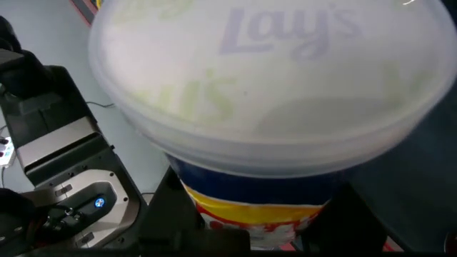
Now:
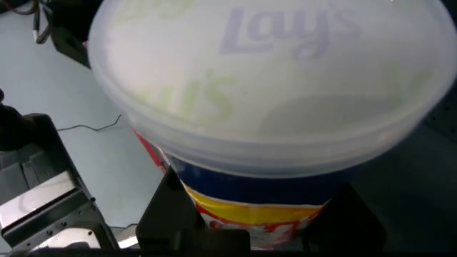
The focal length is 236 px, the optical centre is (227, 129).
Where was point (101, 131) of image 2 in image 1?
[109, 108]
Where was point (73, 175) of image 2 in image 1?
[91, 120]
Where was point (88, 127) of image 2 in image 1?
[96, 104]
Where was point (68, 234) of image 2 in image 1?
[90, 174]
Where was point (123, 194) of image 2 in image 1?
[132, 169]
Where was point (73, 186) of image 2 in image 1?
[93, 131]
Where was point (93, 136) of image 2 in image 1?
[101, 113]
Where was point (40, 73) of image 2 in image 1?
[47, 51]
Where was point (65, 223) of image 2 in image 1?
[86, 166]
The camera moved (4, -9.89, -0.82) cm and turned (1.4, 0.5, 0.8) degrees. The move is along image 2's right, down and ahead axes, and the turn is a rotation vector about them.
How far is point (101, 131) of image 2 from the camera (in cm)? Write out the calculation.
Same point in image 1: (109, 108)
Lens distortion: small
Without the rotation = (109, 108) rotated by (-1.4, -0.5, -0.8) degrees = (106, 115)
Parallax in y = 115 - 131 = -16 px
Pixels from centre = 115 - 129 = -14 px
Depth = (focal length * move down - pixels from centre * move ahead) / parallax = (236 * (-9.89) - (-14) * (-0.82)) / (-16) = (-2334.04 - 11.48) / (-16) = -2345.52 / (-16) = 146.6 cm
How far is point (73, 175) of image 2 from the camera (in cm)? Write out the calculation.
Same point in image 1: (91, 120)
Lens distortion: small
Without the rotation = (91, 120) rotated by (-1.4, -0.5, -0.8) degrees = (88, 128)
Parallax in y = 128 - 175 = -47 px
Pixels from centre = 128 - 129 = -1 px
Depth = (focal length * move down - pixels from centre * move ahead) / parallax = (236 * (-9.89) - (-1) * (-0.82)) / (-47) = (-2334.04 - 0.82) / (-47) = -2334.86 / (-47) = 49.7 cm
